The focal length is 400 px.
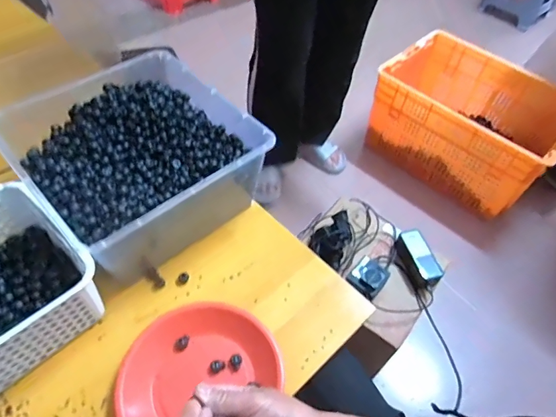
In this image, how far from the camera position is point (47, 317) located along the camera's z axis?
45.6 centimetres

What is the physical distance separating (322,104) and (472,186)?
1.790 ft

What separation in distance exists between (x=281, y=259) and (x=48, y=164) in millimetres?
361

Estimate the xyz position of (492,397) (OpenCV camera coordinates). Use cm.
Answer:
(60.4, 53.2, 109.6)

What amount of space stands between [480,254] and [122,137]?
1081mm

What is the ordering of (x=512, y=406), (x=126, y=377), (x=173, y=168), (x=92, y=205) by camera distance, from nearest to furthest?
1. (x=126, y=377)
2. (x=92, y=205)
3. (x=173, y=168)
4. (x=512, y=406)

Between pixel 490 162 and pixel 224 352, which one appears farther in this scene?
pixel 490 162

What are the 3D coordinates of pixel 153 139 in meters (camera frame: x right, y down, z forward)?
(-0.192, -0.105, 0.634)

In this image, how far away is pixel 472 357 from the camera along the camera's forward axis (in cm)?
113.7

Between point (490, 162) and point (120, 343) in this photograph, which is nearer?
point (120, 343)

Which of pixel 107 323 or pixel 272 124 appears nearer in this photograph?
pixel 107 323

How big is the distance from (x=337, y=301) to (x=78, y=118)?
478 millimetres

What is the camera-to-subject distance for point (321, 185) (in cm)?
137.3

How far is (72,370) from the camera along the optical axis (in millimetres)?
505

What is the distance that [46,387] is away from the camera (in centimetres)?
49.2

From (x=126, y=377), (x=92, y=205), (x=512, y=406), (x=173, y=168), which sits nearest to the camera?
(x=126, y=377)

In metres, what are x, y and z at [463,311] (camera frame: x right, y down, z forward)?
(0.545, 0.305, 1.154)

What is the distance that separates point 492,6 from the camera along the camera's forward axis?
86.74 inches

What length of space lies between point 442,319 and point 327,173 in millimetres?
592

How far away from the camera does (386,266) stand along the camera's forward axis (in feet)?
3.030

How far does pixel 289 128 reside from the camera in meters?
1.328

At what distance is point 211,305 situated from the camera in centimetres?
55.8

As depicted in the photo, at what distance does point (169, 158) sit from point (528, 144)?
4.412 ft
